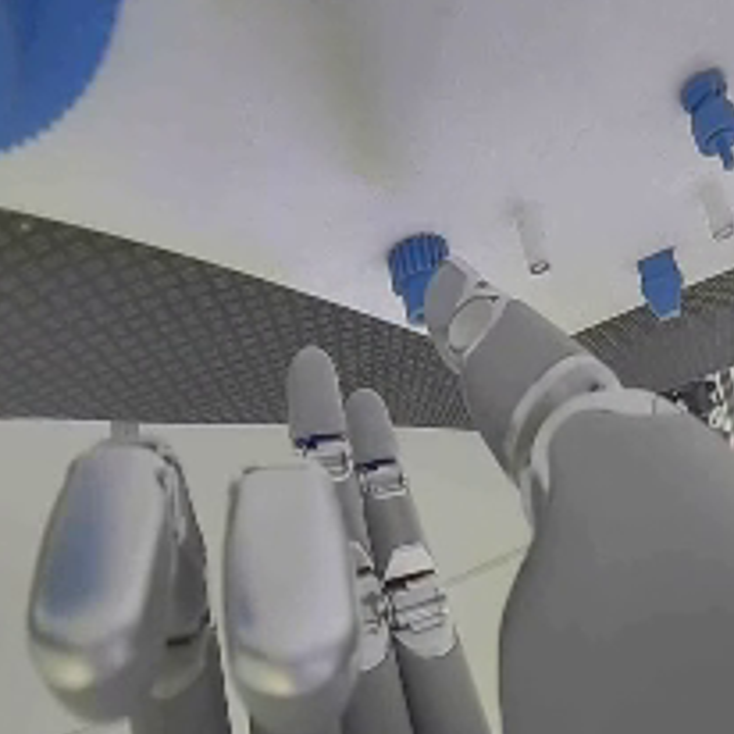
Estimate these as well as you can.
[INFO] the spot at (208,30) camera distance (inches): 3.5
[INFO] far object the spot at (336,48) vs the spot at (614,269): spot at (614,269)
[INFO] the spot at (251,190) distance from viewpoint (inches): 5.2
[INFO] depth at the spot at (518,130) (inches): 5.0
[INFO] the spot at (154,172) range from camera (inches): 4.6
[INFO] camera range to the spot at (539,144) (inches): 5.2
